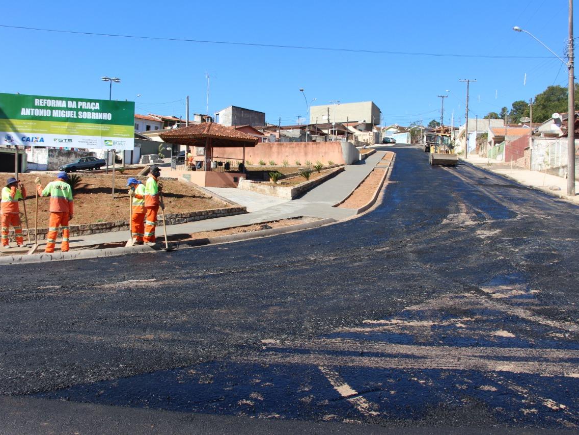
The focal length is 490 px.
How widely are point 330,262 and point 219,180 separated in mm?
18152

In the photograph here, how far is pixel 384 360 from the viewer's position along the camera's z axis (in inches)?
183

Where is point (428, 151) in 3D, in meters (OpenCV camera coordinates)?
(15.83, -7.51, 55.67)

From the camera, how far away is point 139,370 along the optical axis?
445 cm

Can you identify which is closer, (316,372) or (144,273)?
(316,372)

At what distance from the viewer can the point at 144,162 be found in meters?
51.5

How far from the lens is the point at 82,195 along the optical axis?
1706 cm

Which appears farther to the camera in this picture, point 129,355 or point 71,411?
point 129,355

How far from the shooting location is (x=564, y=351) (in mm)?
4840

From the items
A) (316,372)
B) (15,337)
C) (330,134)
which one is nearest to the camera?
(316,372)

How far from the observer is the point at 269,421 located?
142 inches

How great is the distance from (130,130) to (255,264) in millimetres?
11709

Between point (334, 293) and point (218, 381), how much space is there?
10.3 ft

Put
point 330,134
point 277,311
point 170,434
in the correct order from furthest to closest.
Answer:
point 330,134, point 277,311, point 170,434

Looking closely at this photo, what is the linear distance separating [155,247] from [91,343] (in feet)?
20.6

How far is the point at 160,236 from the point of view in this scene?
42.1 feet

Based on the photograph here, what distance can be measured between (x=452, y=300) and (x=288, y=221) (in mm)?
9599

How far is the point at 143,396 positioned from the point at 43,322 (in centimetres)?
250

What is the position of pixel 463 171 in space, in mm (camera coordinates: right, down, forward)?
(12784, -3365, 35722)

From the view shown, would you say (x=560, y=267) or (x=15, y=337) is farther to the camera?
(x=560, y=267)

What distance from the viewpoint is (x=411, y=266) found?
9056 mm

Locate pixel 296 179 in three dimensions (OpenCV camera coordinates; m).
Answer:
(0.41, -2.17, 28.20)

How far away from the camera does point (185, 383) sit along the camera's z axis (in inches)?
166
